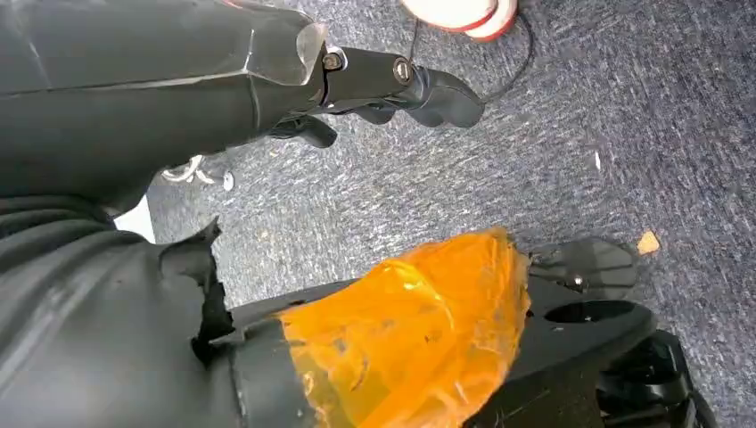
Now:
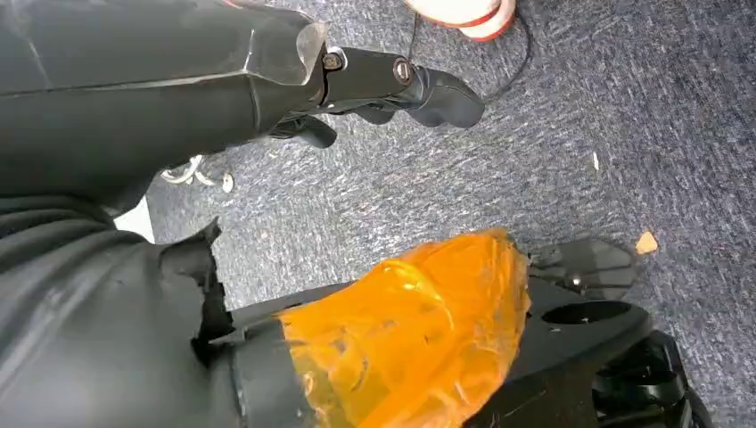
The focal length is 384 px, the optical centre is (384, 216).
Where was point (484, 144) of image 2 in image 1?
[485, 143]
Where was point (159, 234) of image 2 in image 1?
[159, 232]
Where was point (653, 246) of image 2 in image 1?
[655, 246]
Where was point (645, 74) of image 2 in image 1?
[647, 73]
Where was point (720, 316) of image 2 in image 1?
[722, 316]
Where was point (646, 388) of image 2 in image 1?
[650, 387]
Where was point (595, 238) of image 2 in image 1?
[597, 238]
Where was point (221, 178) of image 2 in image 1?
[222, 177]
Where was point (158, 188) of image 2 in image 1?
[158, 187]
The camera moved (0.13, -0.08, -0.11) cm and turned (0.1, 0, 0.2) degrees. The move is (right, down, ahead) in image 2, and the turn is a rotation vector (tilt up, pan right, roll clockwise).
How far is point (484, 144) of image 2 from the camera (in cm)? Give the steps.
Same point in image 1: (485, 143)
Lens distortion: small
With the camera's turn undone = (485, 143) rotated by (-0.1, 0, -0.2) degrees = (485, 143)
Parallax in x = 485 - 484 = 1 px, too small to triangulate
Estimated depth ≈ 59.8 cm
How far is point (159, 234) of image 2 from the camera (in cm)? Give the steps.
Same point in image 1: (159, 232)
Lens distortion: small
With the camera's turn undone = (159, 232) rotated by (-0.1, 0, -0.2) degrees = (159, 233)
Parallax in y = 233 - 234 = -1 px, too small to triangulate
Estimated depth ≈ 117.3 cm
